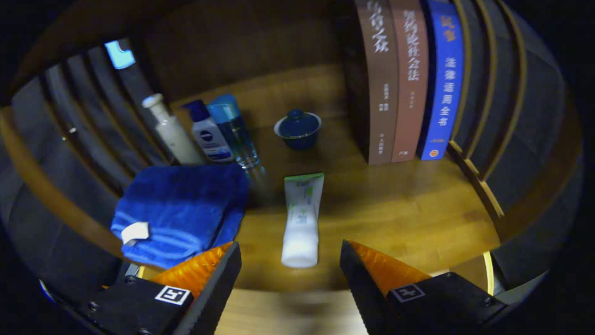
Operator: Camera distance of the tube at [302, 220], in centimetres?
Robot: 21 cm
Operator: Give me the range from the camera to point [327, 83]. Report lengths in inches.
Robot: 14 in
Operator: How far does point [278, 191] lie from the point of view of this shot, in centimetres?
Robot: 28 cm
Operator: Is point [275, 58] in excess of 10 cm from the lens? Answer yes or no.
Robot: Yes
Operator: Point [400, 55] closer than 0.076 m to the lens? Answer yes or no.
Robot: No
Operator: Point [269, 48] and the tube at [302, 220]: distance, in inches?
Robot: 12 in
